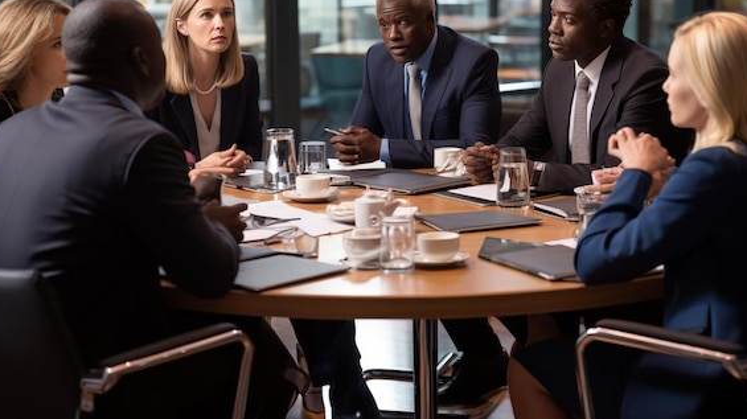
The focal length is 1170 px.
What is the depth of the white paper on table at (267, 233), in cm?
291.0
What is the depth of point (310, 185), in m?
3.336
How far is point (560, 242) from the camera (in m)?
2.814
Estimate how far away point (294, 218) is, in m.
3.117
